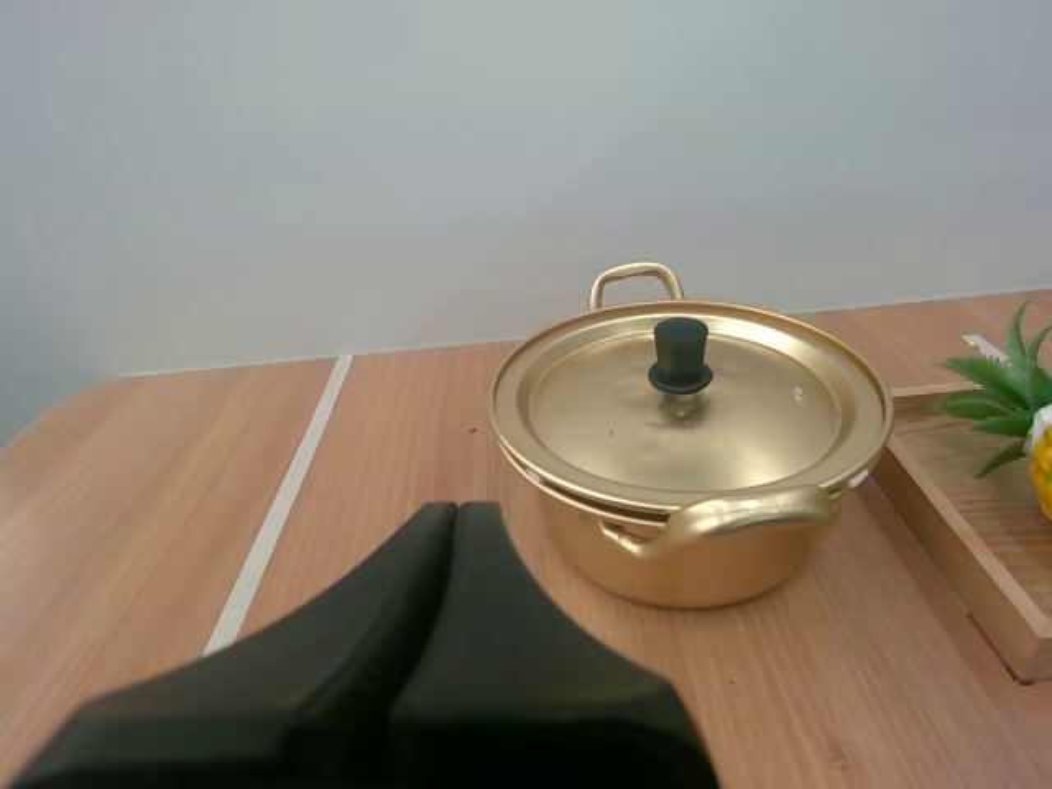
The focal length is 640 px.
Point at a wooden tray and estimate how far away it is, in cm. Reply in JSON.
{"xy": [983, 530], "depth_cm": 28.4}
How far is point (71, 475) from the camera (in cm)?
40.1
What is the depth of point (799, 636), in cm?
25.7
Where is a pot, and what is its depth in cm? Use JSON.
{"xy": [692, 439], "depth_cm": 25.2}
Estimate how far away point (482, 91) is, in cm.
40.4
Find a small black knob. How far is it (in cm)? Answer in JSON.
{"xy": [681, 370], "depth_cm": 27.3}
